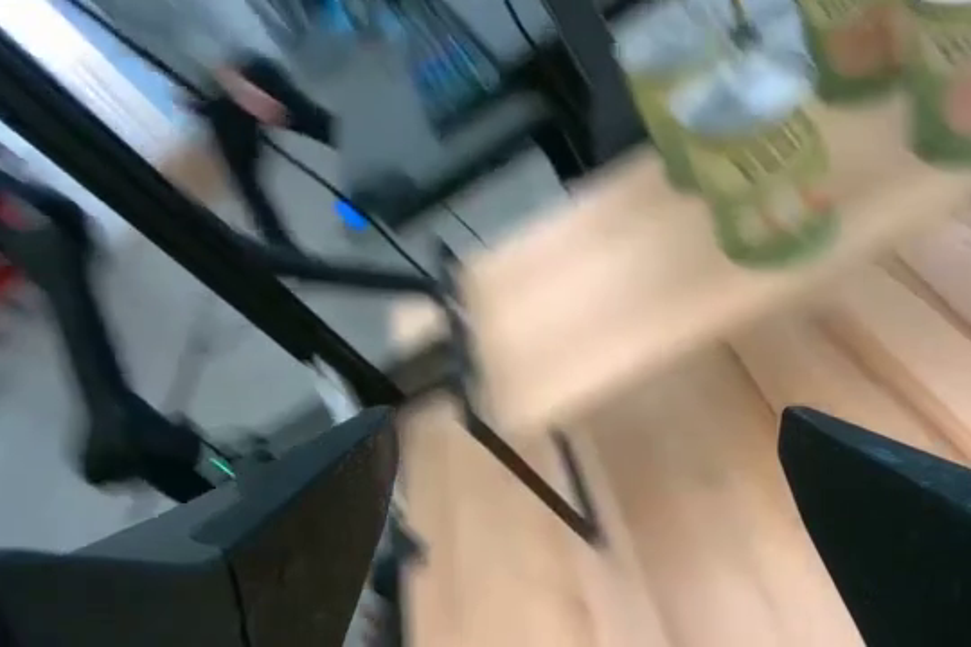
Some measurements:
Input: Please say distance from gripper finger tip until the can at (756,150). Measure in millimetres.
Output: Approx. 218 mm.
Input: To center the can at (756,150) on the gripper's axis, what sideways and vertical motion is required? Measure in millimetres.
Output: 91 mm to the right, 38 mm up.
